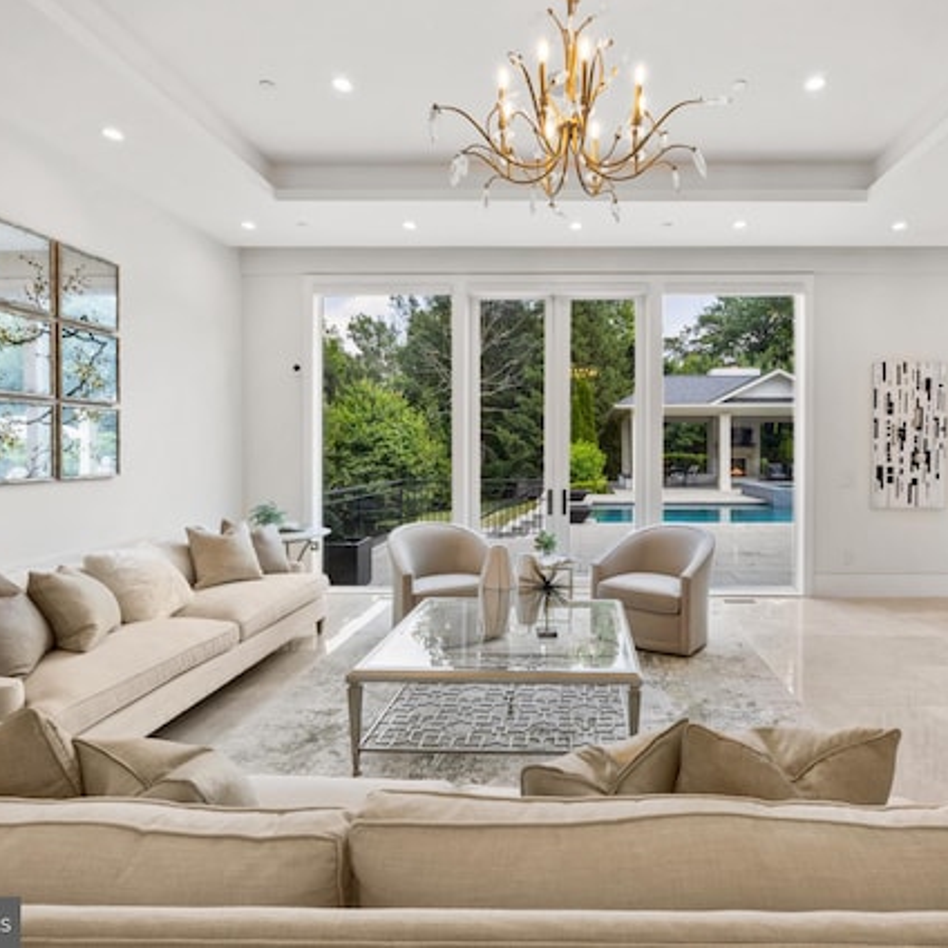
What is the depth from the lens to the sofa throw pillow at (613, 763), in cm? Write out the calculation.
Opposite edges: (521, 794), (681, 751)
True size parallel to the image plane ≈ 26.5 cm
Size in the image = sqrt((681 - 521)^2 + (794 - 751)^2) = 166 px
Focal length ≈ 720 px
Distance = focal length * true size / size in the image = 720 * 26.5 / 166 = 114.9 cm
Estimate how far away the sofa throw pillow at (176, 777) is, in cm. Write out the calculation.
Opposite edges: (78, 765), (248, 778)
True size parallel to the image plane ≈ 26.7 cm
Size in the image = sqrt((248 - 78)^2 + (778 - 765)^2) = 170 px
Distance = focal length * true size / size in the image = 720 * 26.7 / 170 = 113.1 cm
